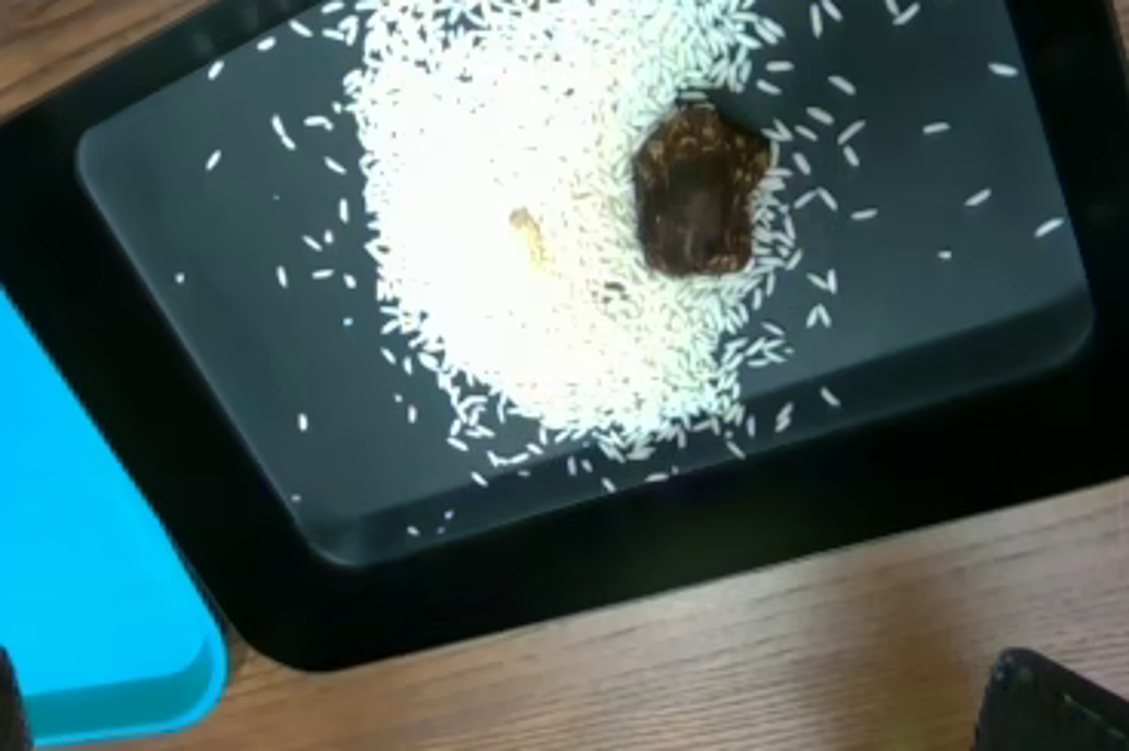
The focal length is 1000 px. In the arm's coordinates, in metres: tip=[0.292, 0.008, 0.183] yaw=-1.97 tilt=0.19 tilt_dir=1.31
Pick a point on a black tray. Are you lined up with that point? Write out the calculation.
Black tray: pixel (1010, 369)
Going straight down, the gripper lands at: (630, 167)
Gap right in the picture ≈ 0.105 m
Gap up in the picture ≈ -0.050 m
Picture right, in the arm's axes = (cos(yaw), sin(yaw)) = (cos(-1.97), sin(-1.97)) = (-0.389, -0.921)
Picture up, in the arm's axes = (-sin(yaw), cos(yaw)) = (0.921, -0.389)
Move = gap right × picture right + gap up × picture up = 0.105 × (-0.389, -0.921) + (-0.050) × (0.921, -0.389) = (-0.087, -0.077) m
New position = tip + move = (0.292, 0.008) + (-0.087, -0.077) = (0.205, -0.069) m
Length of the move = √((-0.087)² + (-0.077)²) = 0.116 m
Lined up (within 0.02 m)? 0.116 ≥ 0.02, so no
